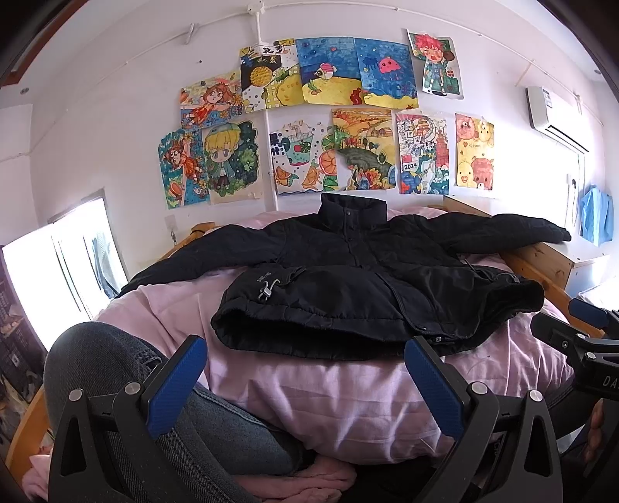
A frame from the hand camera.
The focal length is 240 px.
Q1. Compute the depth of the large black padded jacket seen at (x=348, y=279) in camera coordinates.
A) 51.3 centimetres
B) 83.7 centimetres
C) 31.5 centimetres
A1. C

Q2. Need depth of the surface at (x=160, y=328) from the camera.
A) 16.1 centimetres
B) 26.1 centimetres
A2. B

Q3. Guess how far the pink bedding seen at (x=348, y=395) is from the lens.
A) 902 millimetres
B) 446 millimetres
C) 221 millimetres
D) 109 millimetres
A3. C

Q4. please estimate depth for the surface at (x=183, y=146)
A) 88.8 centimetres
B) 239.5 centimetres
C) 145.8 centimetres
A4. A

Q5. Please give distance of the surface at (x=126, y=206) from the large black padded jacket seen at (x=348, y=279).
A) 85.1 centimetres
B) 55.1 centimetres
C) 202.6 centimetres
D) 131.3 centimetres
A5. D

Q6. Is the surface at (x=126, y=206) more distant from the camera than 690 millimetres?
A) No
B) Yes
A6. B

